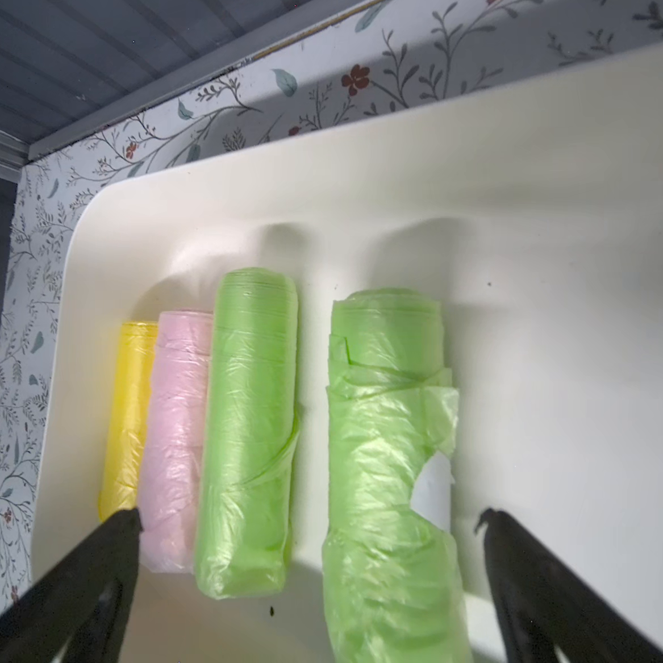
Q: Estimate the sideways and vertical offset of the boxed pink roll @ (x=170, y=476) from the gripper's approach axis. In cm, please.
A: 8.2 cm left; 8.4 cm down
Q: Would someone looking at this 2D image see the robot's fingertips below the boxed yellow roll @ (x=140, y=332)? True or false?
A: True
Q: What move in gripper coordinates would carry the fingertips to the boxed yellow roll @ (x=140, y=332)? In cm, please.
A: 11.6 cm left; 3.4 cm down; 15.8 cm forward
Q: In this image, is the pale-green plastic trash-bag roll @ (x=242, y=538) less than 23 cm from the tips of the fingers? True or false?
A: True
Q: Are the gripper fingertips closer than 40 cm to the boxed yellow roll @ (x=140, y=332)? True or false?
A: True
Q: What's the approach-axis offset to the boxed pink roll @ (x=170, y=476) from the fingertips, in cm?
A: ~9.2 cm
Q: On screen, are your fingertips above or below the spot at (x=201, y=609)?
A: Above
